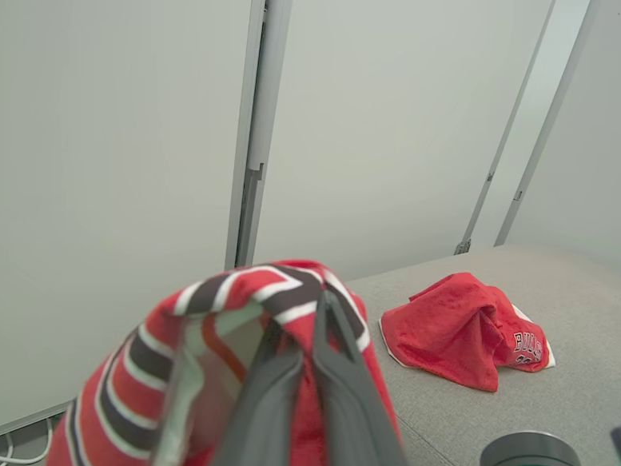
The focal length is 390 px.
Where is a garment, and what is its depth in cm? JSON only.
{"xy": [457, 334], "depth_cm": 46.5}
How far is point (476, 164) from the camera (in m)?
1.348
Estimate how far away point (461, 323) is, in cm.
44.9
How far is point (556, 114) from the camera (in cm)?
123.3
